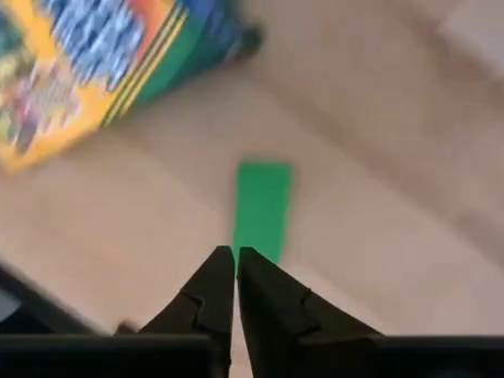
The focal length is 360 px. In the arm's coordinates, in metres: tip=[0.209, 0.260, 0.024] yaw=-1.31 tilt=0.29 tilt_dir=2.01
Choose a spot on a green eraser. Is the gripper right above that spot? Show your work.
Green eraser: pixel (264, 175)
Spot straight below the gripper: (256, 210)
Offset right in the image ≈ 0.002 m
Offset up in the image ≈ 0.015 m
Image right, in the arm's axes = (cos(yaw), sin(yaw)) = (cos(-1.31), sin(-1.31)) = (0.258, -0.966)
Image up, in the arm's axes = (-sin(yaw), cos(yaw)) = (0.966, 0.258)
Move = offset right * image right + offset up * image up = 0.002 * (0.258, -0.966) + 0.015 * (0.966, 0.258) = (0.015, 0.002) m
New position = tip + move = (0.209, 0.260) + (0.015, 0.002) = (0.224, 0.262) m
Length of the move = sqrt(0.015^2 + 0.002^2) = 0.015 m
Lined up (within 0.02 m)? 0.015 < 0.02, so yes
